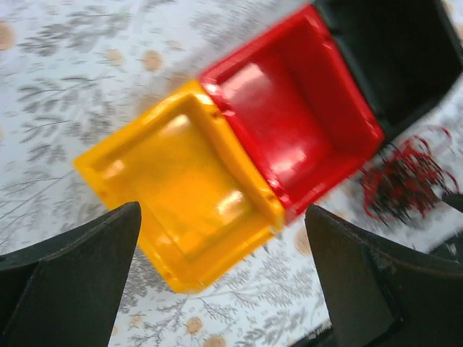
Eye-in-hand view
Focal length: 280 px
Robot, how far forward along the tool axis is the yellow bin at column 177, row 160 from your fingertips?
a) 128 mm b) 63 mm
a
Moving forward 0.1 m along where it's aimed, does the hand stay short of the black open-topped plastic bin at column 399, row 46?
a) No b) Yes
b
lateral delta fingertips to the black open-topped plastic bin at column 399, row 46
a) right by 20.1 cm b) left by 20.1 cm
a
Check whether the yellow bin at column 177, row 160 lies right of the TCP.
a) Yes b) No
b
